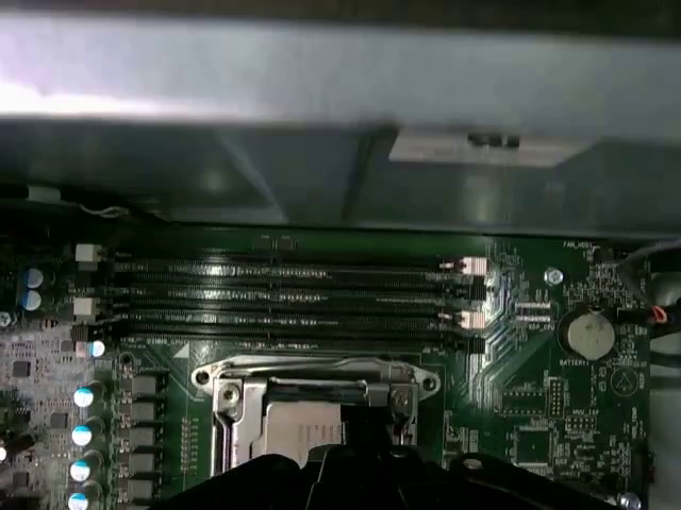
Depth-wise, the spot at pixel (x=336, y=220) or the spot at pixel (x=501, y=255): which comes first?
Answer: the spot at pixel (x=336, y=220)
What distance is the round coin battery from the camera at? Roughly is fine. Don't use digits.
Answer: seven inches
